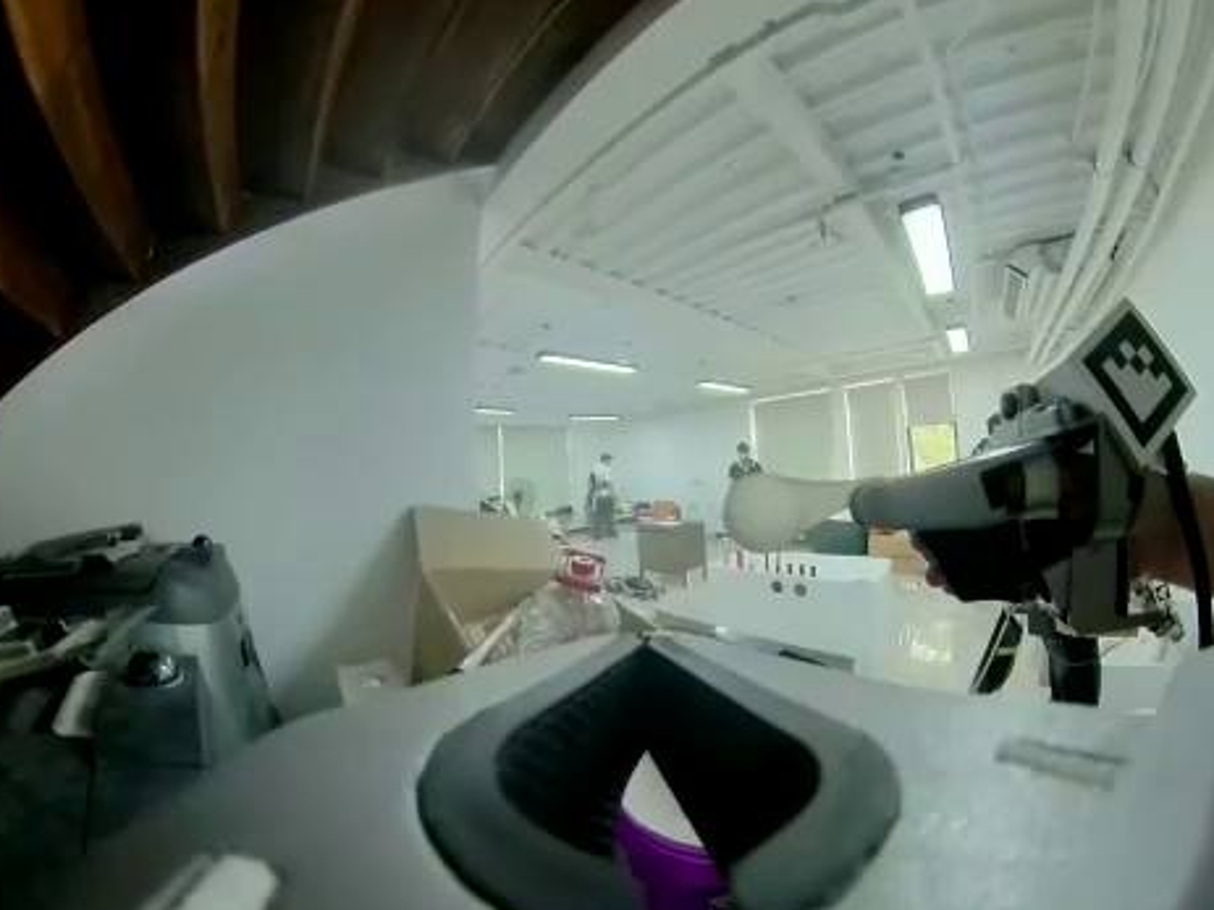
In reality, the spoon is 40 mm wide.
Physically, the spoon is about 60 mm in length.
